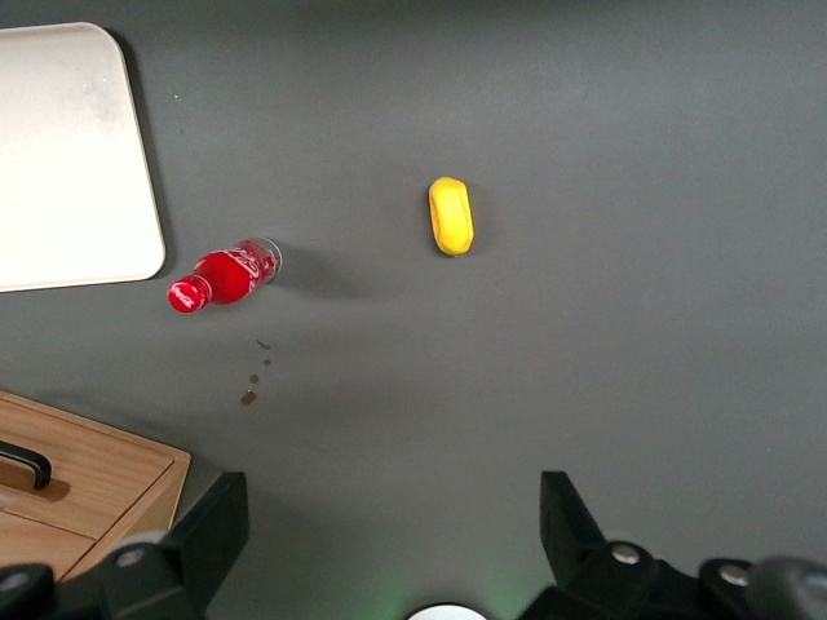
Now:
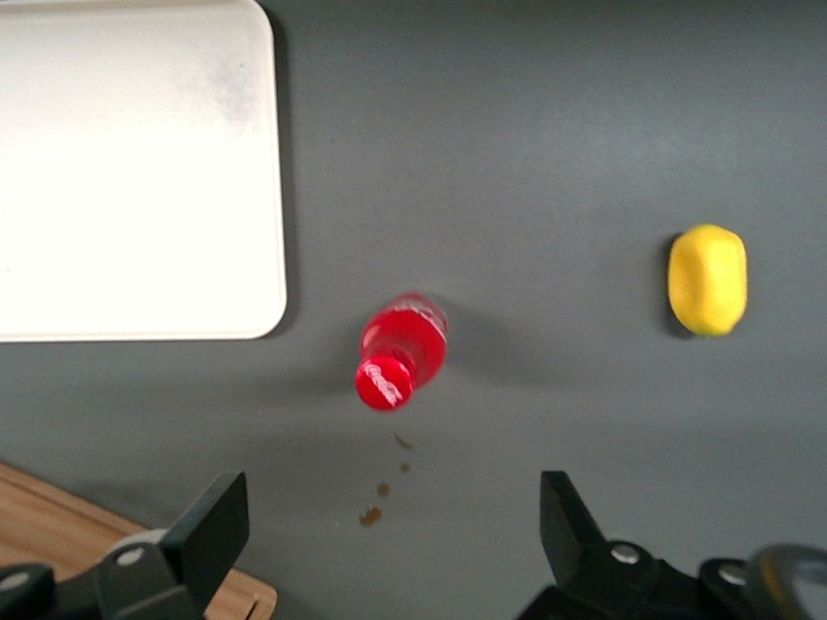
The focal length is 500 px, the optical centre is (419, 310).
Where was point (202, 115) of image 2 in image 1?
[81, 118]
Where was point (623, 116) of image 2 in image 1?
[387, 100]
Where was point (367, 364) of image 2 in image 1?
[174, 288]
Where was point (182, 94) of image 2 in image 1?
[63, 102]
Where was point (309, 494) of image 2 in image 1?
[203, 385]
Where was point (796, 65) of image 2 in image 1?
[505, 56]
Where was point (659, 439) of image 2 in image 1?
[440, 329]
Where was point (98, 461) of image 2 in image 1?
[50, 376]
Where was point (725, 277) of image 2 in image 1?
[451, 214]
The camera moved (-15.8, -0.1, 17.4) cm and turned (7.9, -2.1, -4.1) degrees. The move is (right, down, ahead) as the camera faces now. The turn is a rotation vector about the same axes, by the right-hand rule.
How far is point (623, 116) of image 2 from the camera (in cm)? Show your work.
Same point in image 1: (387, 100)
Lens distortion: small
Corrected for the turn = (387, 100) rotated by (-7.9, 2.1, 4.1) degrees = (418, 176)
Shift in x = 418 − 623 = -205 px
Pixels from centre = 418 − 419 = -1 px
Depth = (focal length × move right − pixels from centre × move ahead) / shift = (500 × (-15.8) − (-1) × 17.4) / (-205) = (-7900 − (-17.4)) / (-205) = -7882.6 / (-205) = 38.5 cm
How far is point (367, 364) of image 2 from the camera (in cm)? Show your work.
Same point in image 1: (174, 288)
Lens distortion: small
Corrected for the turn = (174, 288) rotated by (-7.9, 2.1, 4.1) degrees = (196, 340)
Shift in x = 196 − 367 = -171 px
Pixels from centre = 196 − 419 = -223 px
Depth = (focal length × move right − pixels from centre × move ahead) / shift = (500 × (-15.8) − (-223) × 17.4) / (-171) = (-7900 − (-3880.2)) / (-171) = -4019.8 / (-171) = 23.5 cm
